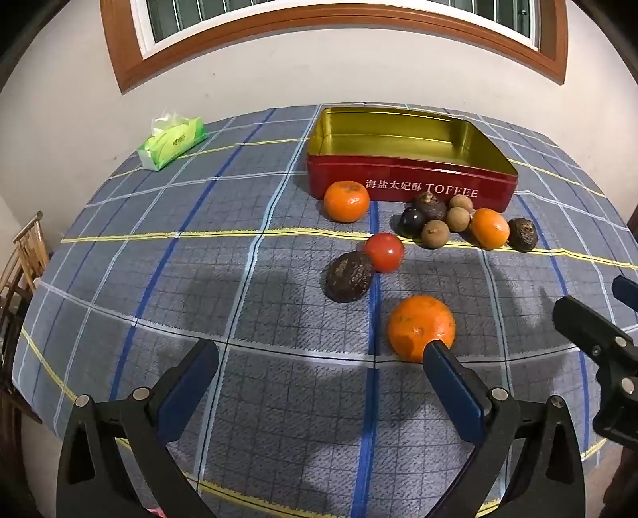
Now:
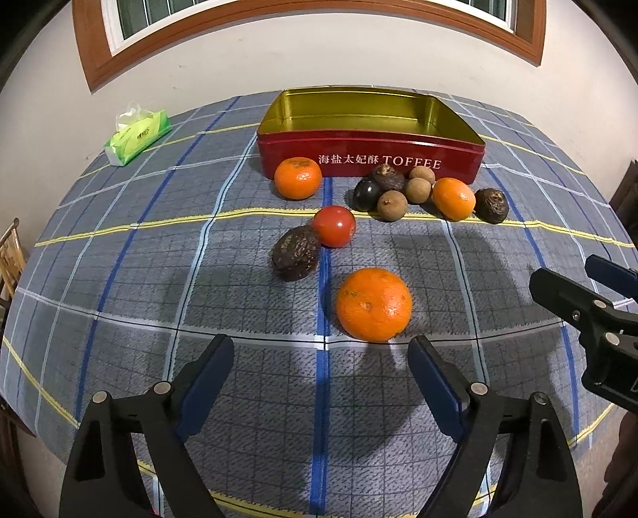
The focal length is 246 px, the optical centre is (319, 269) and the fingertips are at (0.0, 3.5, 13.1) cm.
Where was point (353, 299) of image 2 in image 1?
[407, 324]
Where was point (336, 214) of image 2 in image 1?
[386, 241]
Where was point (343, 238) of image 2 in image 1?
[393, 265]
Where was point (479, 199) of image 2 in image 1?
[511, 229]
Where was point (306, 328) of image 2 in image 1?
[358, 348]
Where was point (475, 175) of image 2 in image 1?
[508, 203]
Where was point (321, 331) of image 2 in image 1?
[372, 351]
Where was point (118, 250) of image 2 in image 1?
[157, 257]
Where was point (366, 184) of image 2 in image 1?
[412, 212]
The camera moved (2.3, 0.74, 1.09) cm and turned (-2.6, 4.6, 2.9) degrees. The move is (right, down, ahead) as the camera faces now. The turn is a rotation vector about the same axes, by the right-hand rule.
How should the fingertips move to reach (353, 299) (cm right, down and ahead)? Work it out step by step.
In image 1: (407, 324)
Lens distortion: too large to triangulate
Estimated depth ≈ 12.5 cm
Right of the camera = (x − centre x) × depth / focal length = (353 − 319) × 12.5 / 246 = 1.7 cm
Down from the camera = (y − centre y) × depth / focal length = (299 − 269) × 12.5 / 246 = 1.5 cm
From the fingertips = (right, down, depth) − fingertips = (1.7, 1.5, 12.5) − (0.0, 3.5, 13.1) = (1.7, -2.0, -0.6) cm
Between the fingers? no
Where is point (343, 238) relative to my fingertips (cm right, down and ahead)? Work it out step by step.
In image 1: (393, 265)
Lens distortion: too large to triangulate
Estimated depth ≈ 16.8 cm
Right of the camera = (x − centre x) × depth / focal length = (343 − 319) × 16.8 / 246 = 1.6 cm
Down from the camera = (y − centre y) × depth / focal length = (238 − 269) × 16.8 / 246 = -2.1 cm
From the fingertips = (right, down, depth) − fingertips = (1.6, -2.1, 16.8) − (0.0, 3.5, 13.1) = (1.6, -5.6, 3.7) cm
Between the fingers? no
